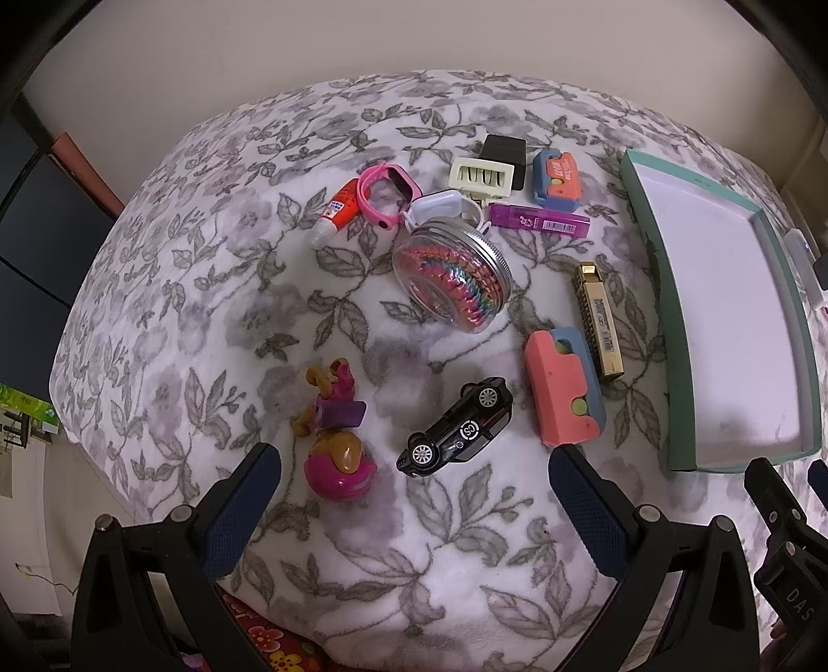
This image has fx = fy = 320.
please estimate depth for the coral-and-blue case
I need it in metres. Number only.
0.166
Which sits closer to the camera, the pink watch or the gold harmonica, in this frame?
gold harmonica
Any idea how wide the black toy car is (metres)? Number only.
0.028
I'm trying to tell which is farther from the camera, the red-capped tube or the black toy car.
red-capped tube
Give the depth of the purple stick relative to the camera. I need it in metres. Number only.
0.217
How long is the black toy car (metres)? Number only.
0.069
